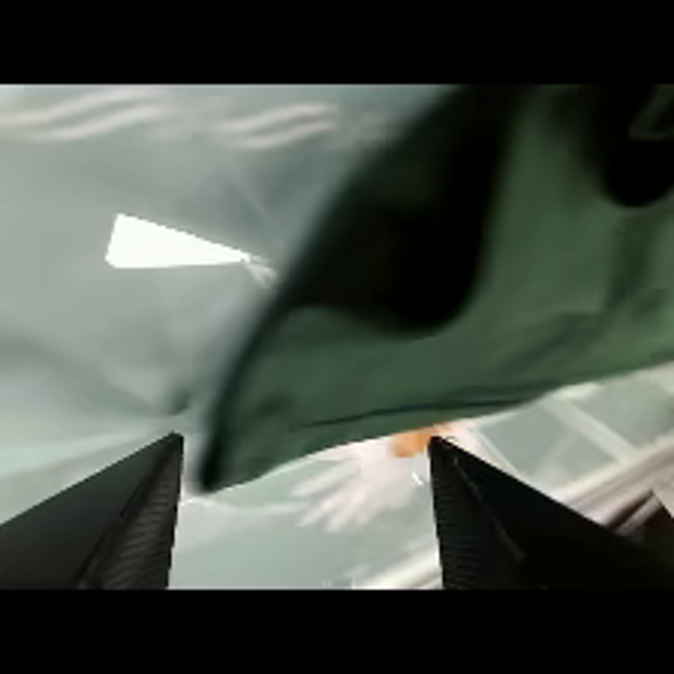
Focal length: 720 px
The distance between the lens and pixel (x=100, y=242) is 133 mm.
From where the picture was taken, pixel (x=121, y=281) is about 142 mm away.
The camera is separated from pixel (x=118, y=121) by 118 mm.
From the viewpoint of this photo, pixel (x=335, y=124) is 143 mm away.
